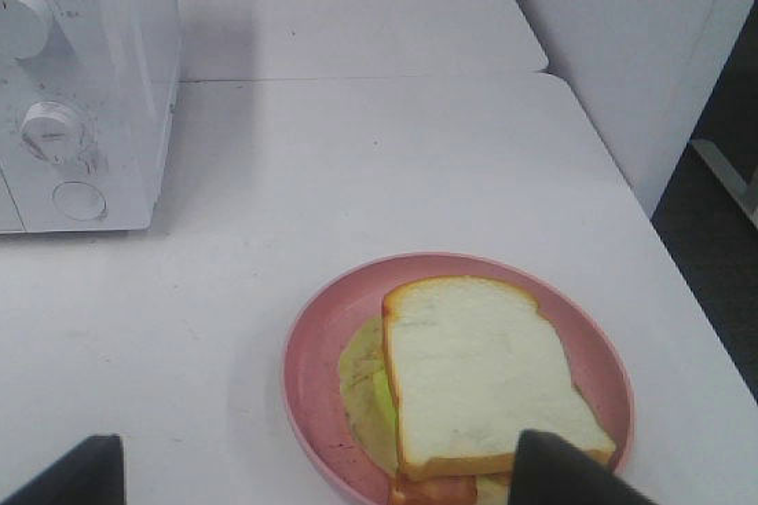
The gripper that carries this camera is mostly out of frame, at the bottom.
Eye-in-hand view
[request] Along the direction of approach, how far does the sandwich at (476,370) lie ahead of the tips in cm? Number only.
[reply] 24.8
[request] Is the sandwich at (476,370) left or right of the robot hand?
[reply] right
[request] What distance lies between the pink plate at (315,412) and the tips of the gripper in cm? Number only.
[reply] 30.8
